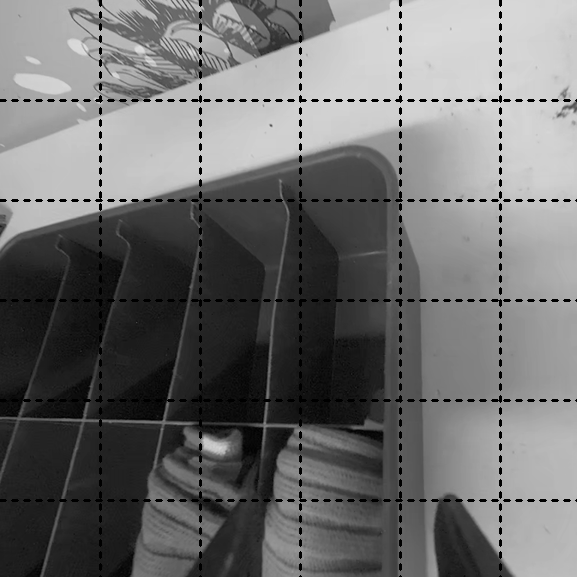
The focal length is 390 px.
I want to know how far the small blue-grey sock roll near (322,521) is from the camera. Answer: Looks like 13.9 centimetres.
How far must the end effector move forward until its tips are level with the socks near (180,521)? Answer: 3.5 centimetres in the pointing direction.
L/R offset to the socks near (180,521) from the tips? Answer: From here, 6.3 centimetres left.
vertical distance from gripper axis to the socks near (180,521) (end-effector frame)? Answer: Looks like 5.3 centimetres down.
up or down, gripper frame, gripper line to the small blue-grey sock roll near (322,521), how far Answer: Jog 4.3 centimetres down.
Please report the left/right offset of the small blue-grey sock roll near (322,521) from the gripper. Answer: Probably 0.8 centimetres left.
